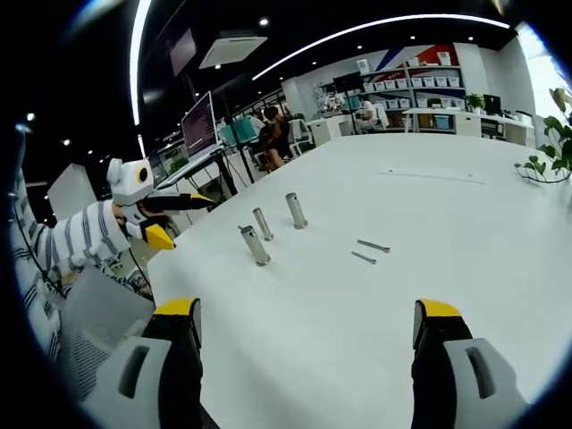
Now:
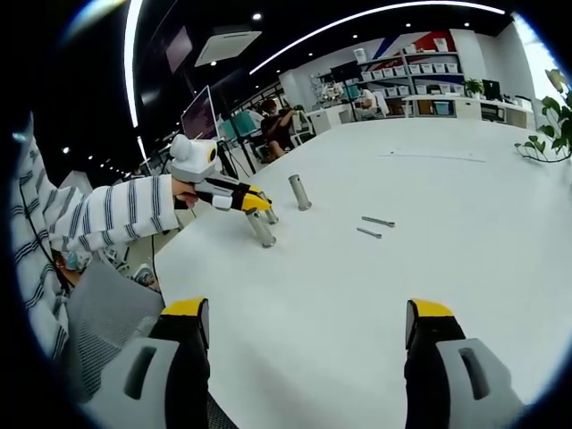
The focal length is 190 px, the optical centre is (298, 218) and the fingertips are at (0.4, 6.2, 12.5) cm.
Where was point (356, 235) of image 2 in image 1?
[351, 259]
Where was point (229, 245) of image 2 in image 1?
[223, 259]
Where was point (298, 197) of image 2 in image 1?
[295, 216]
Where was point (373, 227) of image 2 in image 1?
[368, 251]
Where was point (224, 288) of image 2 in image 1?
[219, 300]
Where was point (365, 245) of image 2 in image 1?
[360, 269]
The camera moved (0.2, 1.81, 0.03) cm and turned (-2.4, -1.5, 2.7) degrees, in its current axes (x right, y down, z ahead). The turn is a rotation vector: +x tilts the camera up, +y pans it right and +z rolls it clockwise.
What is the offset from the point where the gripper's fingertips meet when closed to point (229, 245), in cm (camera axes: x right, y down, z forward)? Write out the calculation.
Same point in image 1: (223, 259)
Lens distortion: small
Without the rotation = (223, 259) rotated by (2.4, 1.5, -2.7) degrees = (231, 254)
Parallax in y = 254 − 245 = 9 px, too small to triangulate
Depth ≈ 34.5 cm
Right of the camera ≈ -13.2 cm
Down from the camera ≈ 5.1 cm
From the fingertips = (right, down, depth) − fingertips = (-13.2, 5.1, 34.5) − (0.4, 6.2, 12.5) = (-13.6, -1.1, 22.0) cm
Would the fingertips close on that exact spot? no
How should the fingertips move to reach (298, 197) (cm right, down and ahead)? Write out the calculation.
Same point in image 1: (295, 216)
Lens distortion: too large to triangulate
Depth ≈ 34.1 cm
Right of the camera = (x − centre x) × depth ÷ focal length = (298 − 298) × 34.1 ÷ 190 = 0.0 cm
Down from the camera = (y − centre y) × depth ÷ focal length = (197 − 218) × 34.1 ÷ 190 = -3.8 cm
From the fingertips = (right, down, depth) − fingertips = (0.0, -3.8, 34.1) − (0.4, 6.2, 12.5) = (-0.4, -10.0, 21.6) cm
Would the fingertips close on that exact spot? no
